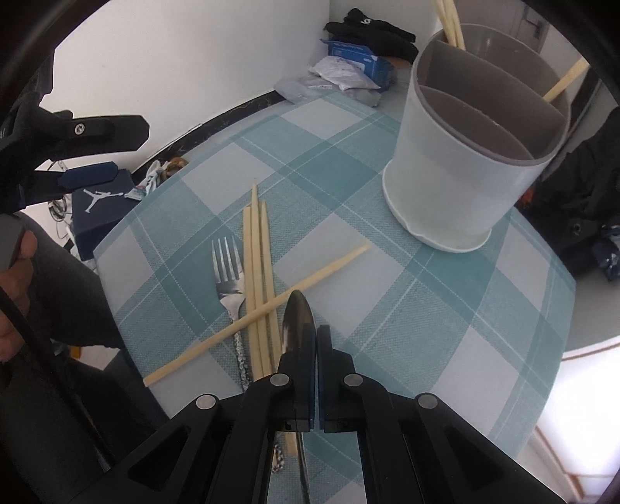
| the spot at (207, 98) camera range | 71 cm |
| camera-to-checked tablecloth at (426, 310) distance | 16 cm |
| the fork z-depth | 17 cm |
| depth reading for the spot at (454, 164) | 11 cm |
